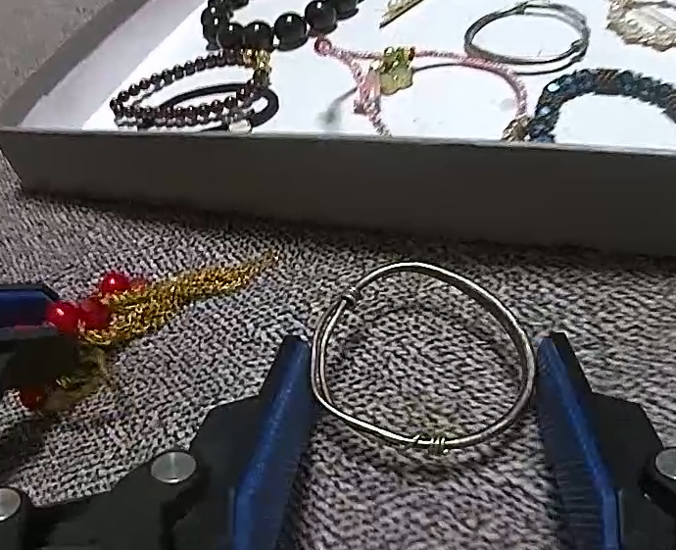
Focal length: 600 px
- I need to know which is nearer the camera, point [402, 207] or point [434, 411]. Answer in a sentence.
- Measured from the camera, the closer of point [402, 207] and point [434, 411] is point [434, 411].
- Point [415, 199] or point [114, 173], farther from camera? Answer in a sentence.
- Of point [415, 199] and point [114, 173], the one farther from the camera is point [114, 173].
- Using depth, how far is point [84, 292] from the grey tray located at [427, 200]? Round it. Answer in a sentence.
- The 3D distance between point [84, 292] and the grey tray located at [427, 200] comes to 11 cm.
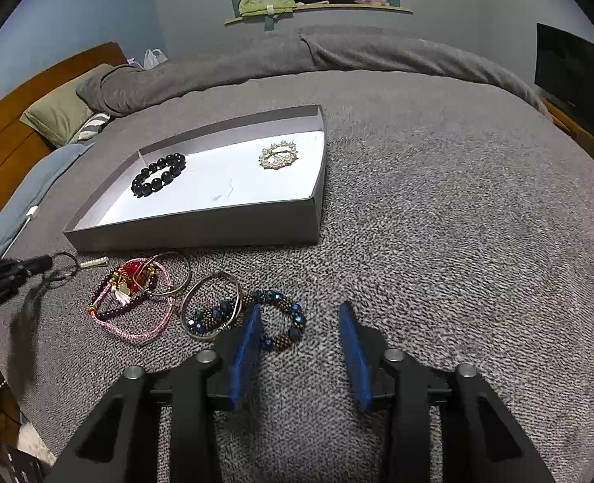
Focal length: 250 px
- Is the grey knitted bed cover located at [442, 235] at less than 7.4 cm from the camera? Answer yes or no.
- no
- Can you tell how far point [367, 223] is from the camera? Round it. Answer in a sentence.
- Point [367, 223] is at a depth of 17 cm.
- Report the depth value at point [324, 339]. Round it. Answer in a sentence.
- From where the picture was taken, point [324, 339] is about 12 cm away.
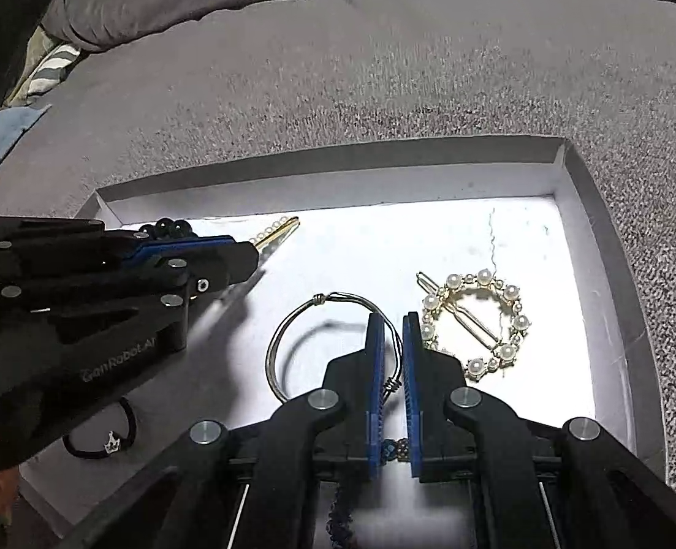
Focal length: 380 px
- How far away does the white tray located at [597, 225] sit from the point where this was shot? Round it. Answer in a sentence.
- The white tray located at [597, 225] is at a depth of 11 cm.
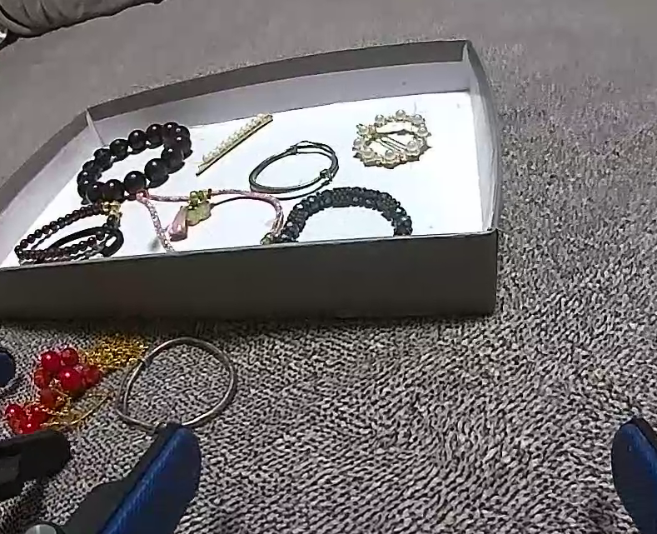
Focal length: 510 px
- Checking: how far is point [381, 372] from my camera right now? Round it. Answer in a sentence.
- Relative to the camera, point [381, 372] sits at a depth of 16 cm.
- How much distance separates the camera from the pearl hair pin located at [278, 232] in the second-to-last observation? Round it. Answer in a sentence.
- Looking through the camera, the pearl hair pin located at [278, 232] in the second-to-last observation is about 19 cm away.
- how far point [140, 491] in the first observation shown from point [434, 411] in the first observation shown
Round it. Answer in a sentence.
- A straight line from point [140, 491] in the first observation shown to point [434, 411] in the first observation shown would be 7 cm long.
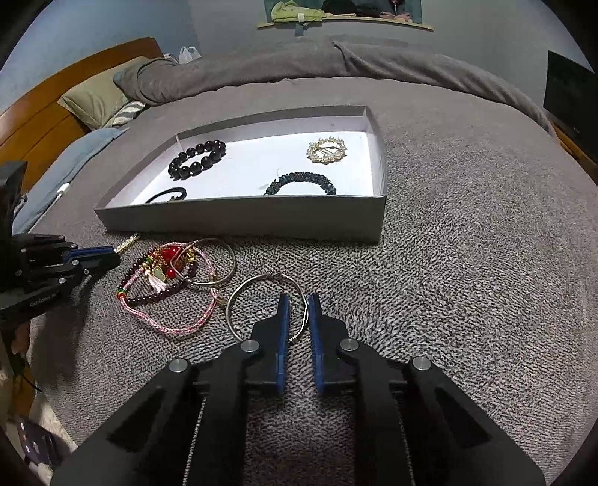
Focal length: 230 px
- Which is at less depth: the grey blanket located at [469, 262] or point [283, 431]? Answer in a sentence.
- When the grey blanket located at [469, 262] and point [283, 431] are compared by distance to the camera, the closer is point [283, 431].
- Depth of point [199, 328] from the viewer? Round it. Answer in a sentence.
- The depth of point [199, 328] is 12 cm.
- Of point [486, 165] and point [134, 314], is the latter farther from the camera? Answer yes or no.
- no
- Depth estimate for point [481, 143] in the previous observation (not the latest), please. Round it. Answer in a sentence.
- The estimated depth of point [481, 143] in the previous observation (not the latest) from the camera is 24 cm.
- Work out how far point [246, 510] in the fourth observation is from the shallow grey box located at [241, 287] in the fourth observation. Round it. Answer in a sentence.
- The actual distance between point [246, 510] in the fourth observation and the shallow grey box located at [241, 287] in the fourth observation is close to 8 cm.
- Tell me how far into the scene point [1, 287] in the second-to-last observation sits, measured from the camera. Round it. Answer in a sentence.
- Point [1, 287] in the second-to-last observation appears at a camera distance of 21 cm.
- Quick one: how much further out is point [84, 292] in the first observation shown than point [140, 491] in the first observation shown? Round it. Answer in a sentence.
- The depth of point [84, 292] in the first observation shown exceeds that of point [140, 491] in the first observation shown by 11 cm.
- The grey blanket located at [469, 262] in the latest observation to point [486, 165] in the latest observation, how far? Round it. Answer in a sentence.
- The grey blanket located at [469, 262] in the latest observation and point [486, 165] in the latest observation are 17 cm apart.
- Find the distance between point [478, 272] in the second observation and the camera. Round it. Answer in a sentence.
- Along the camera's viewing axis, point [478, 272] in the second observation is 12 cm out.
